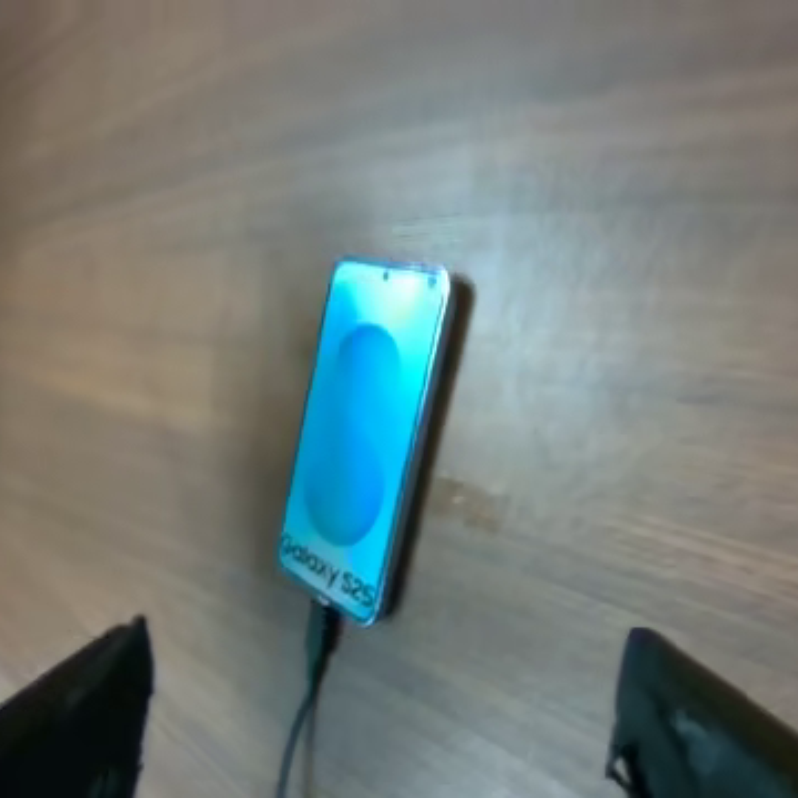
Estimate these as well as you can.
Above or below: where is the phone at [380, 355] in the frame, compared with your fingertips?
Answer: Above
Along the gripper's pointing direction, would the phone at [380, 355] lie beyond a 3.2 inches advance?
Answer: Yes
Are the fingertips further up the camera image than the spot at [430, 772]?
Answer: Yes
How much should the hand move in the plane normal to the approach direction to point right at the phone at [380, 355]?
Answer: Left 0.1 inches, then down 1.4 inches
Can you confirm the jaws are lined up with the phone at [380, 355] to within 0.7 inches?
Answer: No
